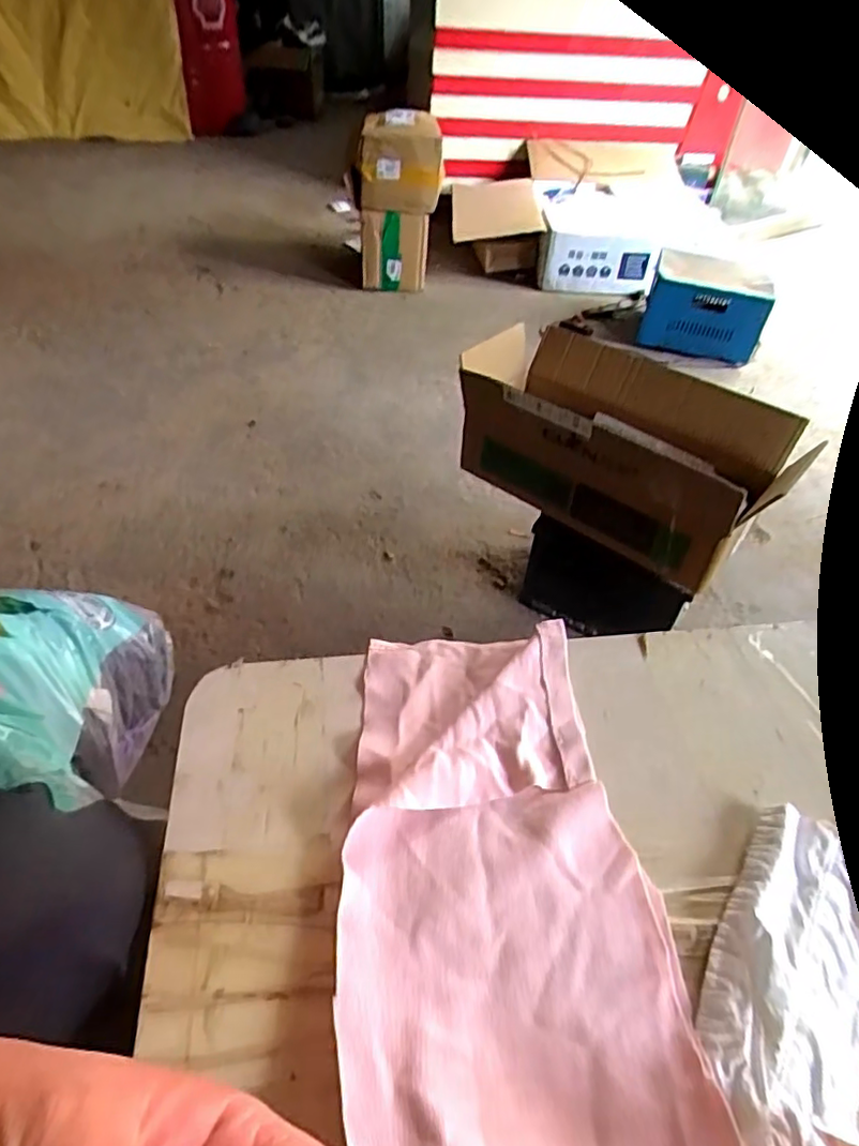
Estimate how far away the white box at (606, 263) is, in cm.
164.4
